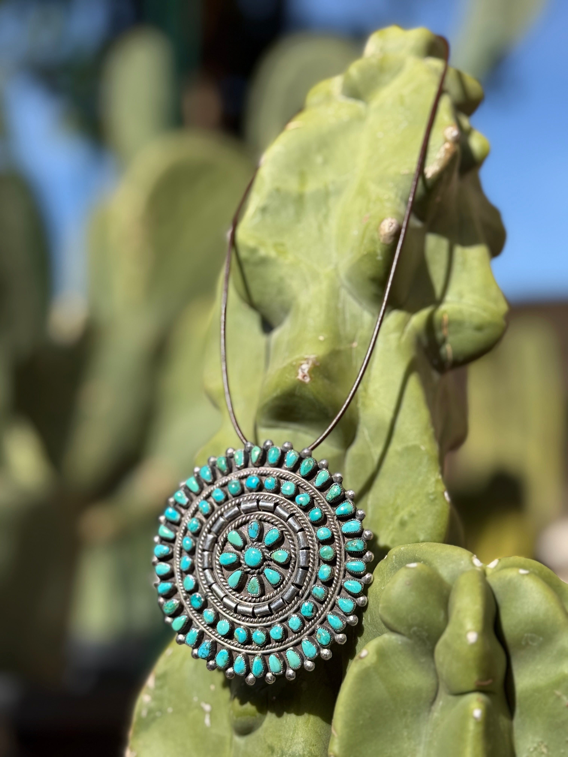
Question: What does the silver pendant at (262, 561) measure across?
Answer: About 6.6 centimeters

